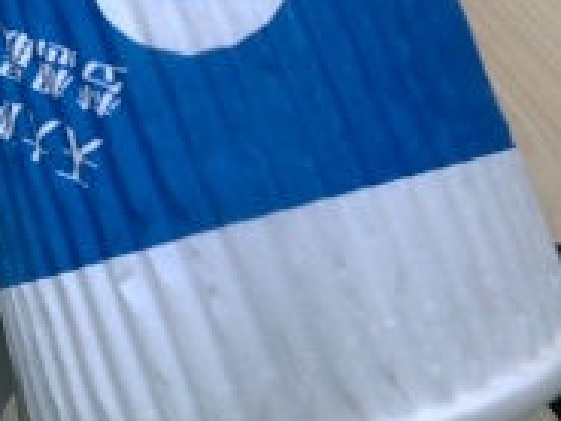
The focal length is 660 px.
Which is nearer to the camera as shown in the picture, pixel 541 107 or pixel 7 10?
pixel 7 10

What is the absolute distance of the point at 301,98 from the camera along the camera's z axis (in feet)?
0.193

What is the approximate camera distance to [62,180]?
0.060 meters

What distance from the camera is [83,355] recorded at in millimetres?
59

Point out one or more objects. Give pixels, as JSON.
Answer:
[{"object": "white ribbed band", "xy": [268, 361]}]

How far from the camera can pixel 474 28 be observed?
288 mm

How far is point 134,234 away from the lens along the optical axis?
0.058m

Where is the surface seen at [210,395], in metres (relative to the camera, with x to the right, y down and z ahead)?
(-0.006, 0.016, 0.056)

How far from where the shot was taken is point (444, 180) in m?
0.062

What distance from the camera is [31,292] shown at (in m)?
0.062

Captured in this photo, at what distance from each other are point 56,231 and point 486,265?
40mm

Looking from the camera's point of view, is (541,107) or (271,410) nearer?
(271,410)

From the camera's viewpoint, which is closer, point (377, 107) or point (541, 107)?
point (377, 107)

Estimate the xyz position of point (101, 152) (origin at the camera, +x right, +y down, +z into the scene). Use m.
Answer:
(-0.016, -0.005, 0.059)

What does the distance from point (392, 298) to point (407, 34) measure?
0.080ft

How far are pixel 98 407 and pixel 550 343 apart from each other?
43mm

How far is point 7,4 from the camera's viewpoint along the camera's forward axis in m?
0.060
